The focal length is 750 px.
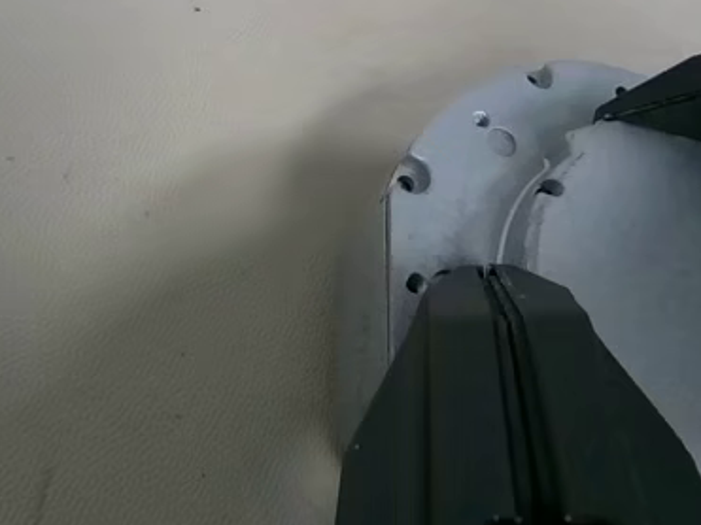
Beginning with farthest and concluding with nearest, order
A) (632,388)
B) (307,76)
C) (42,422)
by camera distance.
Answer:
(307,76) → (42,422) → (632,388)

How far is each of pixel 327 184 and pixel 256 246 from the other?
0.020 metres

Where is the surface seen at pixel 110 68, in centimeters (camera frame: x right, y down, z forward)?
(-4.2, -3.4, 13.1)

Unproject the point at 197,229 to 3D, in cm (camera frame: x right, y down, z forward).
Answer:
(-2.5, -0.6, 12.6)

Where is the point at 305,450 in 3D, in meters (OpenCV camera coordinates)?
(-0.007, 0.029, 0.119)

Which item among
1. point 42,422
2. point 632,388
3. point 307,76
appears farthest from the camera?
point 307,76

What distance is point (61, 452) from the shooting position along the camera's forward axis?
0.349 feet

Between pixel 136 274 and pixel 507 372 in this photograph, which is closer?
pixel 507 372

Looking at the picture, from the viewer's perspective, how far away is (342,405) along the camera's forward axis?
12.0cm

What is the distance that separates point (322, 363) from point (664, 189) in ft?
0.209

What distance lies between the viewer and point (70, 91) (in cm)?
12.7

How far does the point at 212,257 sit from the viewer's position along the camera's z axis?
125 millimetres

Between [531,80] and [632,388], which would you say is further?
[531,80]

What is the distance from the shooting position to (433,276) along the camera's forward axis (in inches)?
4.00

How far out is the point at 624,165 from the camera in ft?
0.382

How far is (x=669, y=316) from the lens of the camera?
0.358 feet

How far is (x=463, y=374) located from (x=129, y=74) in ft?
0.299

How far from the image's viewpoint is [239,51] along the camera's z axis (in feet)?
0.469

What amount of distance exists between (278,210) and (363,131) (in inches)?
1.07

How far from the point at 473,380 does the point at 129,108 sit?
87mm

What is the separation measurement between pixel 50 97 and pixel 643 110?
0.320 ft

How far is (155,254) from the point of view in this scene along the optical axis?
0.121m

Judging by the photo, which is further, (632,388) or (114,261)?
(114,261)
